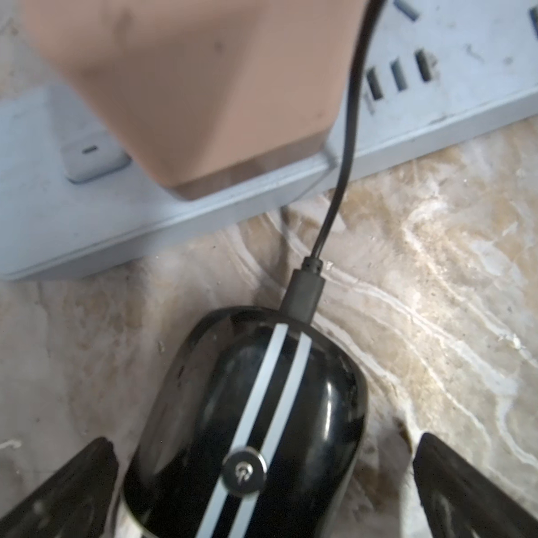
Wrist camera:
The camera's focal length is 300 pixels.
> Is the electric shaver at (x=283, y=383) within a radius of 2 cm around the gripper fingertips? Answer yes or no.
no
